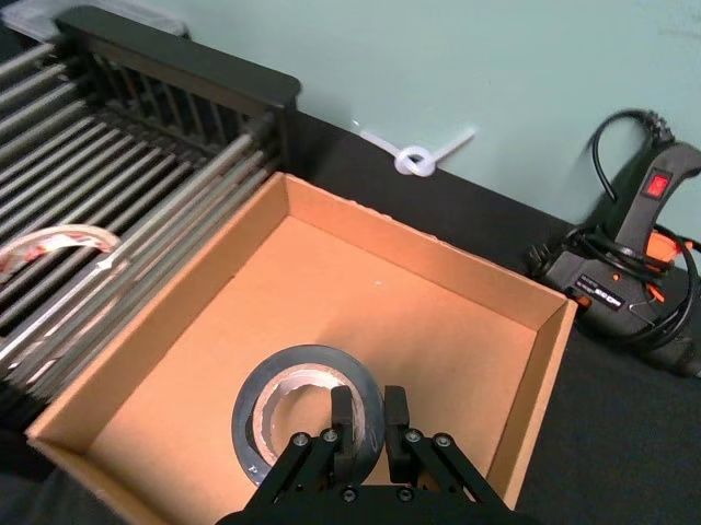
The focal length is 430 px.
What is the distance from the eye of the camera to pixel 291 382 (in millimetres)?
188

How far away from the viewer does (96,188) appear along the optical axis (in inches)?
12.97

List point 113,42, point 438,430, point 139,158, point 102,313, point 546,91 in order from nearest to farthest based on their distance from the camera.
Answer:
point 102,313, point 438,430, point 546,91, point 113,42, point 139,158

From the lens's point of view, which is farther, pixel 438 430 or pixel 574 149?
pixel 574 149

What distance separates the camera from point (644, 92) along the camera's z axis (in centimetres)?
23.0

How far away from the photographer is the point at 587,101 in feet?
0.82

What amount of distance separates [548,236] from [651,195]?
8.5 cm

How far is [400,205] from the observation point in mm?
328

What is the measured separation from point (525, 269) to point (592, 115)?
10.3cm

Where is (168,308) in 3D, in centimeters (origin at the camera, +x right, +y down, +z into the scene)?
(-10.3, 2.2, 24.0)

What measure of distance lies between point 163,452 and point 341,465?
0.409 feet

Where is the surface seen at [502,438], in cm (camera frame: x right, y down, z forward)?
(7.9, 9.0, 22.7)

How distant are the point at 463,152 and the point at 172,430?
0.27 meters

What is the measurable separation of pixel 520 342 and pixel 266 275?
0.549 feet

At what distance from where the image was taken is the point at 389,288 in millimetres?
284

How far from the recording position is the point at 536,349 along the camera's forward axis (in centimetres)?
25.1

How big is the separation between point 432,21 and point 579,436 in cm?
26.0

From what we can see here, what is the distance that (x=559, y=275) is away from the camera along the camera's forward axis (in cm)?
24.9

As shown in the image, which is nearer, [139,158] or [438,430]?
[438,430]

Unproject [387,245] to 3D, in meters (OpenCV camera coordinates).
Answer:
(0.022, -0.016, 0.284)

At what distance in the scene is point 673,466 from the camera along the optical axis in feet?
0.73

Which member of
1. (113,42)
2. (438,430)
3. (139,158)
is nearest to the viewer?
(438,430)
